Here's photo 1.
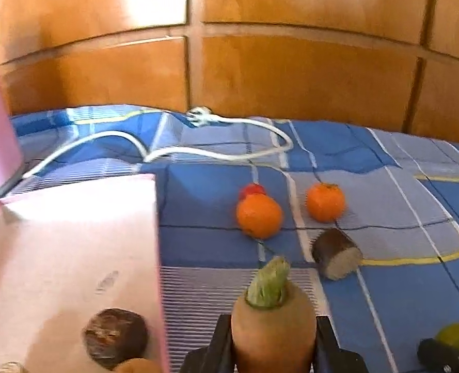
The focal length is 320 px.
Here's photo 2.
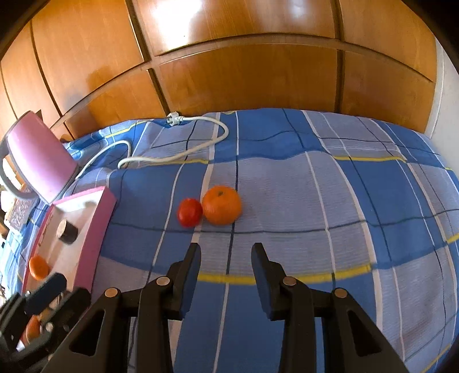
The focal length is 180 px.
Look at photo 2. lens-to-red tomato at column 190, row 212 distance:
170 mm
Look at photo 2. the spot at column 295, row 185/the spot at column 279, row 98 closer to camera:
The spot at column 295, row 185
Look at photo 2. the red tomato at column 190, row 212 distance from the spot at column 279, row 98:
294 mm
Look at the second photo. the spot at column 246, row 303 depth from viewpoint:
122 mm
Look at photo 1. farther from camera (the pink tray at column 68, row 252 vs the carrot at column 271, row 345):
The pink tray
